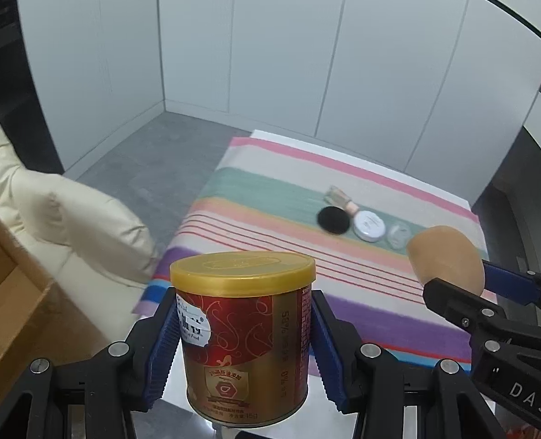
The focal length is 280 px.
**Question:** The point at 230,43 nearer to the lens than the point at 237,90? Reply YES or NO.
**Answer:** YES

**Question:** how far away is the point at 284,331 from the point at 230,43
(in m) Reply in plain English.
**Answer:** 1.346 m

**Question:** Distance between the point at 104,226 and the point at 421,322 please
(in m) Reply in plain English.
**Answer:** 0.462 m or so.

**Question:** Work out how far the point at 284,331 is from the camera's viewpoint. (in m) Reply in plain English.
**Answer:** 0.086 m, roughly.

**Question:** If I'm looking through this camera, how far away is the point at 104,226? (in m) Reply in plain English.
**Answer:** That's 0.321 m.

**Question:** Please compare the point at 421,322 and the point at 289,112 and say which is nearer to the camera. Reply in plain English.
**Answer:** The closer one is the point at 421,322.

